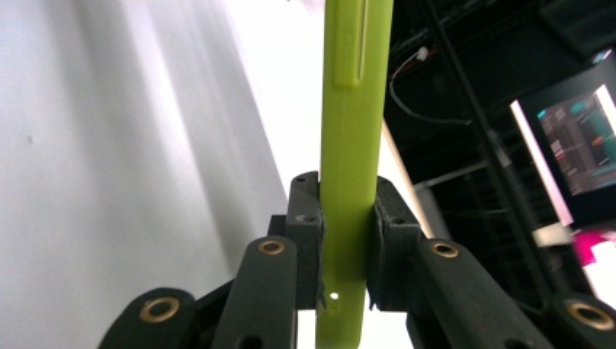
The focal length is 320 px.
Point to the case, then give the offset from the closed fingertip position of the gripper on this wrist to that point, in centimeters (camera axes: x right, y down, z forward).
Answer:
[352, 146], offset (0.2, -1.4, -3.4)

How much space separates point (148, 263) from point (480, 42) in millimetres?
1589

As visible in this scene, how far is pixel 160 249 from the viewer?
0.13 metres

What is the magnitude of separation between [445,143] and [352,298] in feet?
4.81

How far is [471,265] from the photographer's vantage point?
0.209 ft

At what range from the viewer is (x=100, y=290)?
0.11 metres

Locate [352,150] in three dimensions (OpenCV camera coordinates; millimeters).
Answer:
(11, -6, 79)

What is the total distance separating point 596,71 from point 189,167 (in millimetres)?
1497

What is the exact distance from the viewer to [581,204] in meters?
1.21

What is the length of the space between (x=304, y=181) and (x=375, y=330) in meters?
0.19

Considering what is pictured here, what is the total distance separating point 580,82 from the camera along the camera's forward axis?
114.1 centimetres

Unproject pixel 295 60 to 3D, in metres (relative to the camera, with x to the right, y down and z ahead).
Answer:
(-0.011, -0.105, 0.290)

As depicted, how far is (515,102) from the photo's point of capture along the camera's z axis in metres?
1.25

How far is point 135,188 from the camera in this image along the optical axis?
0.13 meters

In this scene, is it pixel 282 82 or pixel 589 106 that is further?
pixel 589 106

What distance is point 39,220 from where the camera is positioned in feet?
0.33

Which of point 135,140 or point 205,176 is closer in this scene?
point 135,140

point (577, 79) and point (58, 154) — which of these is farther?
point (577, 79)
